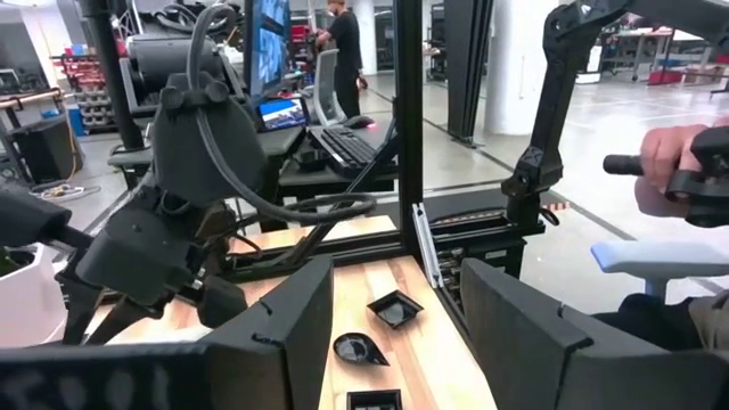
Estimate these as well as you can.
How far does the small dark plate @ x=395, y=308 lie from the point of view of this shot?
a: 56.3 centimeters b: 37.2 centimeters c: 16.3 centimeters d: 24.6 centimeters
a
Does the small dark plate @ x=395, y=308 fit in 7 centimeters of space side to side?
a: Yes b: No
a
